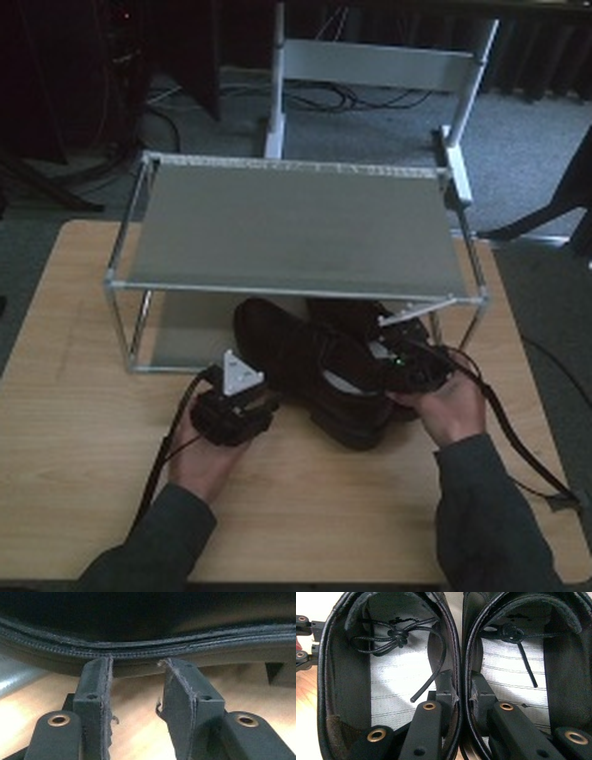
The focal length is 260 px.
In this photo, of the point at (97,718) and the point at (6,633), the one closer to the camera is the point at (97,718).
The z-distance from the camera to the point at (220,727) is 7.9 cm.
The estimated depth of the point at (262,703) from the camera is 18.0 cm.
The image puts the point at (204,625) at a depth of 10.5 cm.
